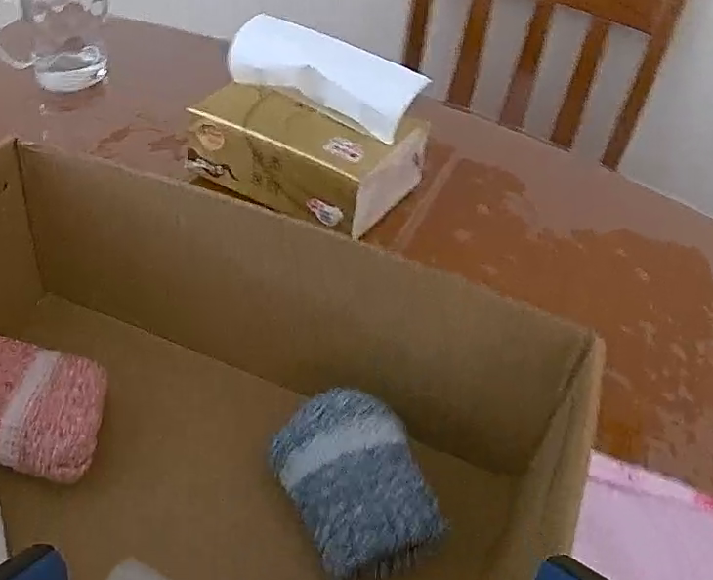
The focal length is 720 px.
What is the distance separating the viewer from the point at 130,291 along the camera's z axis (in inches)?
14.14

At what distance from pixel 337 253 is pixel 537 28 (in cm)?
81.8

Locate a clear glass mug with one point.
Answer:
[56, 27]

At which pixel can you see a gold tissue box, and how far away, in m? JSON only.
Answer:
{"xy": [310, 159], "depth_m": 0.427}

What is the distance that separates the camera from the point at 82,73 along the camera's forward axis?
55.8 centimetres

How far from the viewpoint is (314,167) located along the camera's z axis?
427 mm

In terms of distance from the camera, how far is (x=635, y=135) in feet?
3.456

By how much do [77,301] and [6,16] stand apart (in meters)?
0.344

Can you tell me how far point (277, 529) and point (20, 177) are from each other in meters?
0.212

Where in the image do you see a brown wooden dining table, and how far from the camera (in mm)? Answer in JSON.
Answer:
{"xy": [573, 267], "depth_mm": 477}

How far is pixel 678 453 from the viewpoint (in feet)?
1.229

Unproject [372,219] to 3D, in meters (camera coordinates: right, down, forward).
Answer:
(0.010, -0.045, 0.458)

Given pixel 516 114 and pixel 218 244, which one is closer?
pixel 218 244

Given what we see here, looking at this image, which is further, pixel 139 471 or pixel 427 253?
pixel 427 253

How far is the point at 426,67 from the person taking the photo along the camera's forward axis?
1070 mm

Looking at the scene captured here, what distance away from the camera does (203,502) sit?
31.1 centimetres

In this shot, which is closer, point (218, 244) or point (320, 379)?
point (218, 244)

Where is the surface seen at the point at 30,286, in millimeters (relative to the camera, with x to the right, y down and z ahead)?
(-178, -5, 373)

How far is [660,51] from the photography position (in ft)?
3.020

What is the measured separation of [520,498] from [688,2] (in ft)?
2.866
